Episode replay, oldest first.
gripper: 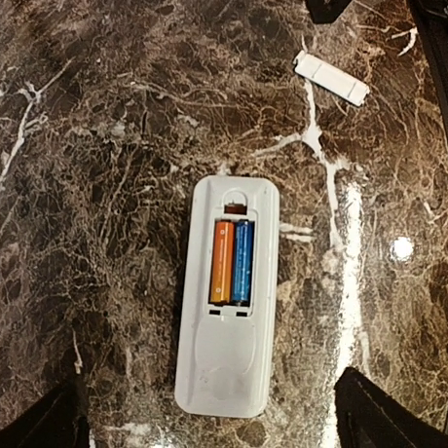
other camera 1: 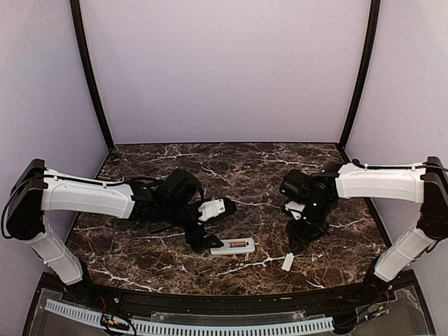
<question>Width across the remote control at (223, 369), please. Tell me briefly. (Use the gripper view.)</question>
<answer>About 48 mm.</answer>
